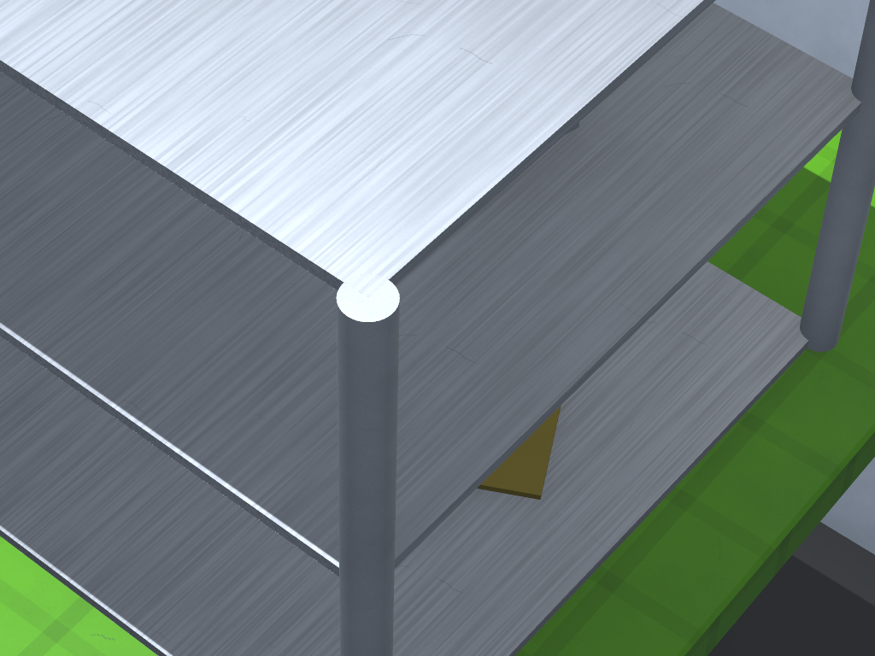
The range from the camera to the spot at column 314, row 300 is 871 millimetres.
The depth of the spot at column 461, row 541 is 981 millimetres.
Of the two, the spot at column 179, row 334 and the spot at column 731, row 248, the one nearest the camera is the spot at column 179, row 334.
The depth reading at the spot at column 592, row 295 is 875 millimetres.
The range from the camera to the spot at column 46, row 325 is 860 millimetres.
